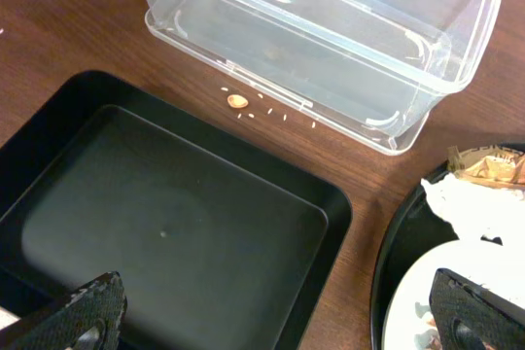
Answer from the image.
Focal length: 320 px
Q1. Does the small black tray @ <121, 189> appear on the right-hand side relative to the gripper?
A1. No

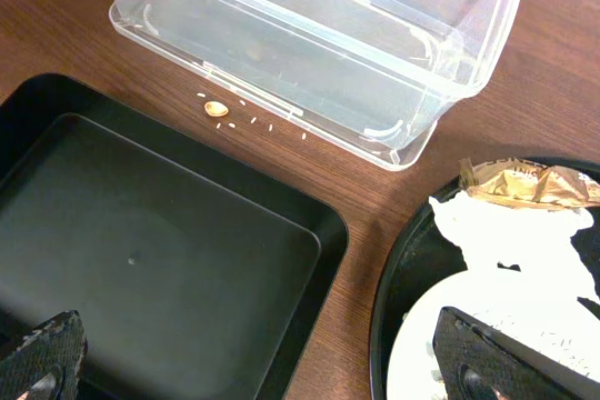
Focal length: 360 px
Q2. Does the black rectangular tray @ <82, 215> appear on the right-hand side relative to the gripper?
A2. No

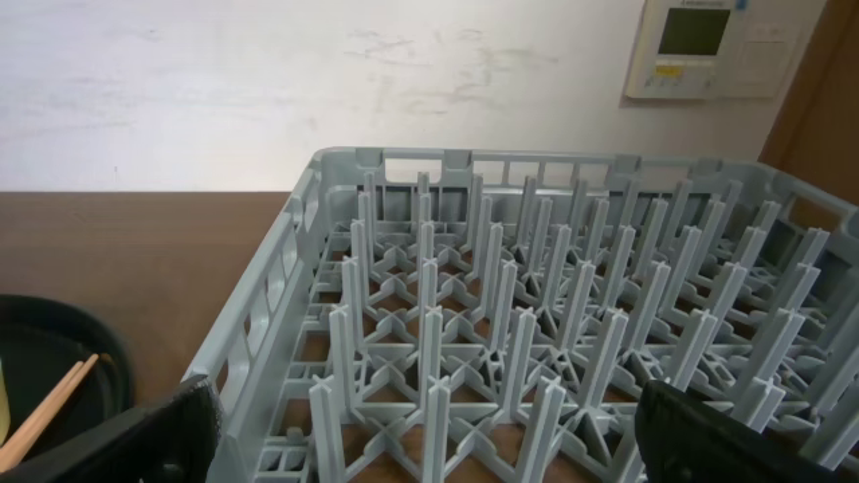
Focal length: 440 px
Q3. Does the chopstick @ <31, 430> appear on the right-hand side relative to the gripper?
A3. No

